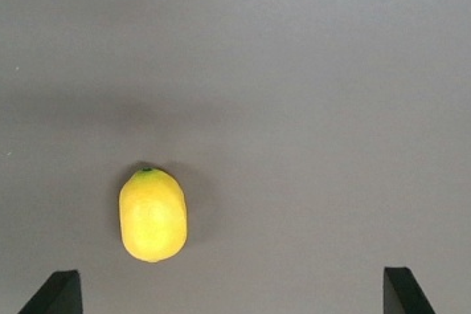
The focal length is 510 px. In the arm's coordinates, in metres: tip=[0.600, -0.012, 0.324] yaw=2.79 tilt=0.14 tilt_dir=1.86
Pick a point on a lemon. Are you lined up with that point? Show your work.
Lemon: at (152, 208)
Where the gripper would land: (220, 74)
Offset right in the image ≈ -0.064 m
Offset up in the image ≈ -0.109 m
Image right, in the arm's axes = (cos(yaw), sin(yaw)) = (cos(2.79), sin(2.79)) = (-0.939, 0.344)
Image up, in the arm's axes = (-sin(yaw), cos(yaw)) = (-0.344, -0.939)
Move = offset right · image right + offset up · image up = -0.064 · (-0.939, 0.344) + (-0.109) · (-0.344, -0.939) = (0.098, 0.080) m
New position = tip + move = (0.600, -0.012) + (0.098, 0.080) = (0.698, 0.068) m
Distance to move = √(0.098² + 0.080²) = 0.127 m
Lined up (within 0.02 m)? 0.127 ≥ 0.02, so no
